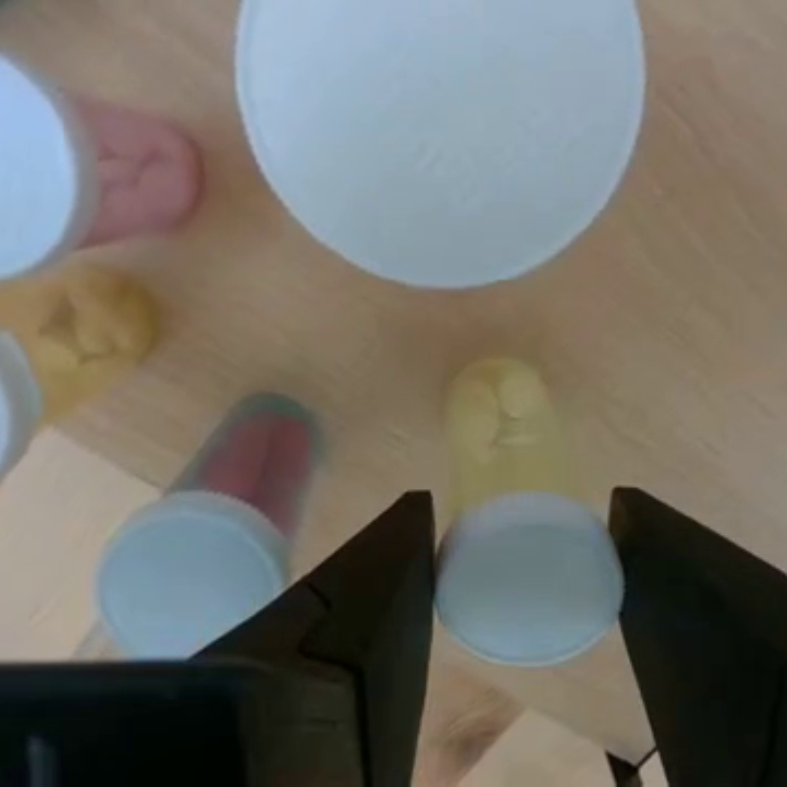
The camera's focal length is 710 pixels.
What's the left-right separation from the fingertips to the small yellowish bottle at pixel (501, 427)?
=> 0.2 centimetres to the left
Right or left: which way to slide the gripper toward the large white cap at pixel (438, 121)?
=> left
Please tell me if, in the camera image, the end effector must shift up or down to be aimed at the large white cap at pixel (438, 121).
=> up
